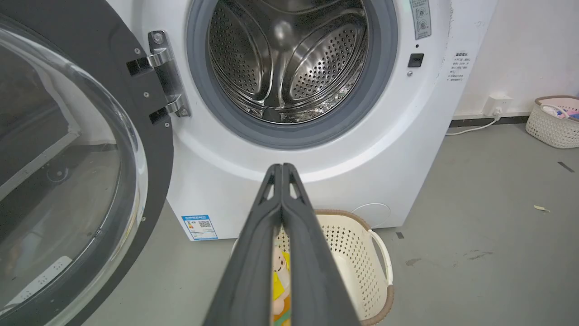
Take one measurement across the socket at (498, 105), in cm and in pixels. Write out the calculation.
Real size ≈ 11.6 cm
Opposite edges: (484, 105), (510, 105)
Apparent size = 510 - 484 = 26 px
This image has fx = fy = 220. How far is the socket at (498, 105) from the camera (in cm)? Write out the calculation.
Depth = focal length * real size / apparent size = 220 * 11.6 / 26 = 98.2 cm
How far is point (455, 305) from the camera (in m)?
0.48
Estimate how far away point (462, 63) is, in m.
0.34
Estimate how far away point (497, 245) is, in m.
0.58
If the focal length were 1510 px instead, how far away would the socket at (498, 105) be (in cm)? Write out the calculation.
Depth = focal length * real size / apparent size = 1510 * 11.6 / 26 = 673.7 cm
